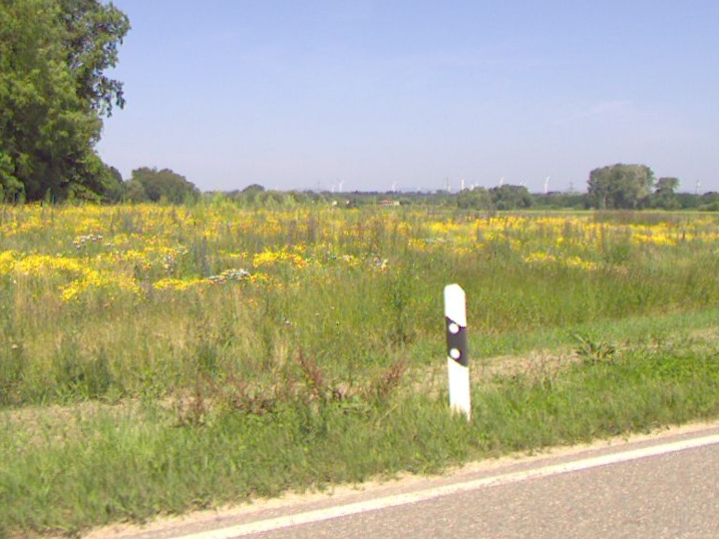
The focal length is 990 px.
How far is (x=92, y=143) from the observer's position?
64.7 meters

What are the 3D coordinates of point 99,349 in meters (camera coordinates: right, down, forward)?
(-2.78, 0.84, 10.37)

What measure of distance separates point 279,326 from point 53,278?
5.01 m

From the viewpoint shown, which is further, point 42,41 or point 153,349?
point 42,41

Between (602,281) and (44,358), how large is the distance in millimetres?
10811

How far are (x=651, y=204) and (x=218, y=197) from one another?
23964 mm

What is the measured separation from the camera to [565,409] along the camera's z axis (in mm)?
6767

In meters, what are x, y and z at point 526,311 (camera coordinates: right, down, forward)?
(2.51, 0.59, 16.39)

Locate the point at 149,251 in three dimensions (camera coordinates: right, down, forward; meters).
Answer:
(-4.74, -0.36, 21.98)

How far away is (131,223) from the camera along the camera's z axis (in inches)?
1165

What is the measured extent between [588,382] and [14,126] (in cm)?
4984

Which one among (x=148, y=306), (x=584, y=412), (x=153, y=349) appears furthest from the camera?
(x=148, y=306)

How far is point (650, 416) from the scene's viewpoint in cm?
720

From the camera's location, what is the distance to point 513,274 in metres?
16.4

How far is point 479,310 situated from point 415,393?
8884 mm

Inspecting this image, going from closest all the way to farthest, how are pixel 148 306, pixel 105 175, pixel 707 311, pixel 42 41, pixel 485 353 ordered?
1. pixel 148 306
2. pixel 485 353
3. pixel 707 311
4. pixel 42 41
5. pixel 105 175

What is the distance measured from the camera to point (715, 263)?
21.9m

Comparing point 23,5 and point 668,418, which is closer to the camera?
point 668,418

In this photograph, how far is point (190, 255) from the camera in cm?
2016

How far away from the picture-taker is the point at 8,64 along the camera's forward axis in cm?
4781

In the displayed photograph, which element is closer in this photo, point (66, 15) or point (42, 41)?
point (42, 41)

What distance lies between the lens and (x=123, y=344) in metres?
10.8

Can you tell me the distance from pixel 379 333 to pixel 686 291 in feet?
26.7
